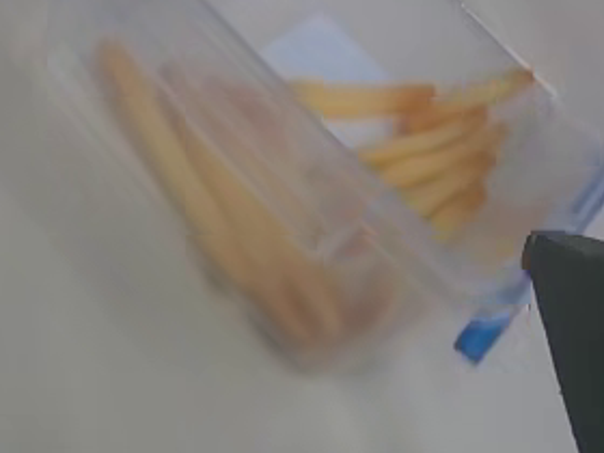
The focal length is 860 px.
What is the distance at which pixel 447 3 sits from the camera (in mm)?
331

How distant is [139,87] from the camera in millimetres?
238

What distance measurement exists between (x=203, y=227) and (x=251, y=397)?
1.86 inches

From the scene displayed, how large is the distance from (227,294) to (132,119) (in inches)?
2.20

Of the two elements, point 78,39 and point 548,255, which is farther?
point 78,39

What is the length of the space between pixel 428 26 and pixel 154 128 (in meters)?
0.129

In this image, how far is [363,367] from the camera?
230 millimetres

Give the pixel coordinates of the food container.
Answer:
[359, 158]

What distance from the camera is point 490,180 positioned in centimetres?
29.7

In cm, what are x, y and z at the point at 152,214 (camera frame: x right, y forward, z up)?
(-4.0, 22.3, 0.3)

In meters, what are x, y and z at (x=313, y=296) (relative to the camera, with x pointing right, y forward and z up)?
(0.003, 0.233, -0.019)

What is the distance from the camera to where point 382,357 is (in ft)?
0.767

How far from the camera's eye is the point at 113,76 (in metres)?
0.236

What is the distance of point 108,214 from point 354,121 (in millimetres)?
96

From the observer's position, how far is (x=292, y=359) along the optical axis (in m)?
0.223

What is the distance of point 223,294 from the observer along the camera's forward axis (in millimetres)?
222

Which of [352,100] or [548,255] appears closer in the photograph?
[548,255]
